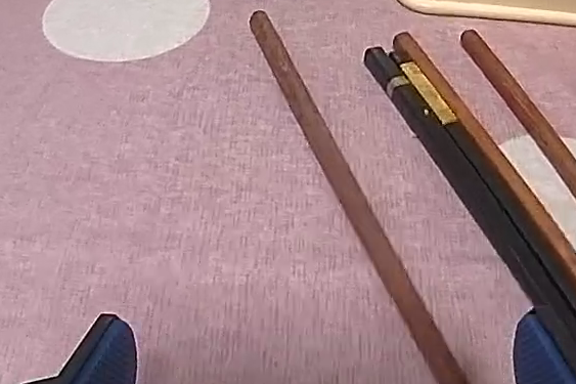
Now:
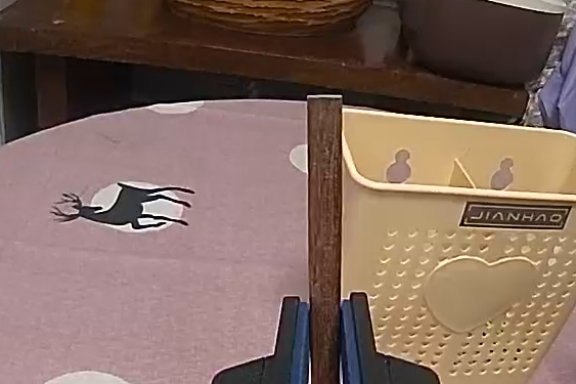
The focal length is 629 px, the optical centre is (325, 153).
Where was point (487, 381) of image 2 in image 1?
out of view
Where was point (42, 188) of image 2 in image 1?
out of view
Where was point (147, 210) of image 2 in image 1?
out of view
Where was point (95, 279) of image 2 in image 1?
out of view
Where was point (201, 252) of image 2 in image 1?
out of view
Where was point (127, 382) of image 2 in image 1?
out of view
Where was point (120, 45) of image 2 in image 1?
out of view
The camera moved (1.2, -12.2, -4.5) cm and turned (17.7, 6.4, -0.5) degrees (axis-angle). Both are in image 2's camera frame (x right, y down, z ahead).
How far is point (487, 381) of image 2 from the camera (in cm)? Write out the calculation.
Match in image 1: out of view, so can't triangulate
Depth ≈ 32.4 cm
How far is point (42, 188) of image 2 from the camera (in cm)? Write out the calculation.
Match in image 1: out of view, so can't triangulate
Depth ≈ 46.3 cm
